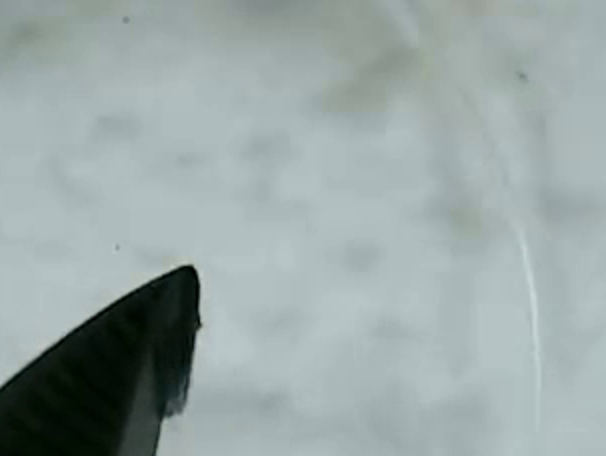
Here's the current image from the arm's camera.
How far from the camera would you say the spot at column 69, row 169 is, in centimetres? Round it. About 17 centimetres
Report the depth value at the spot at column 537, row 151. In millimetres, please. About 164 millimetres
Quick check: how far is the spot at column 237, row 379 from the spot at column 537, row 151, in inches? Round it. About 3 inches
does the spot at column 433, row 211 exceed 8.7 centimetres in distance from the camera Yep
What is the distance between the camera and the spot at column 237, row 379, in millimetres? About 188 millimetres
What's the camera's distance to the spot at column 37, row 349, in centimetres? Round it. About 19 centimetres
